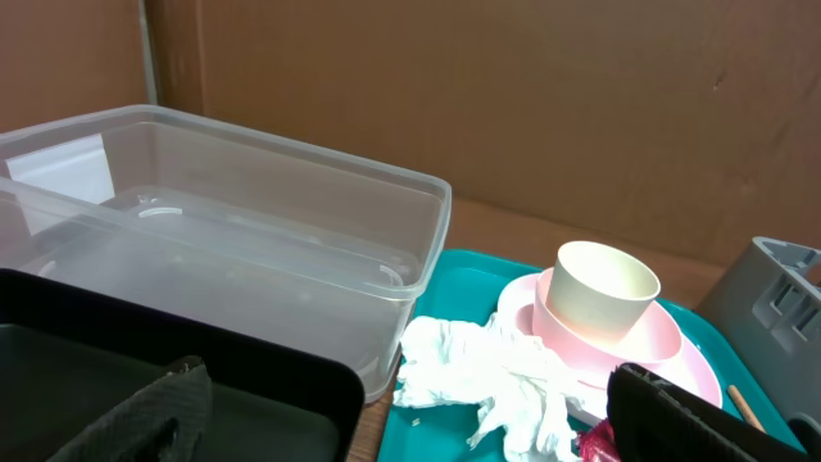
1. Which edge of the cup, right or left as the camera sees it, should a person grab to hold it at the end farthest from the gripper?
right
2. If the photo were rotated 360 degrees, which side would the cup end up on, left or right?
right
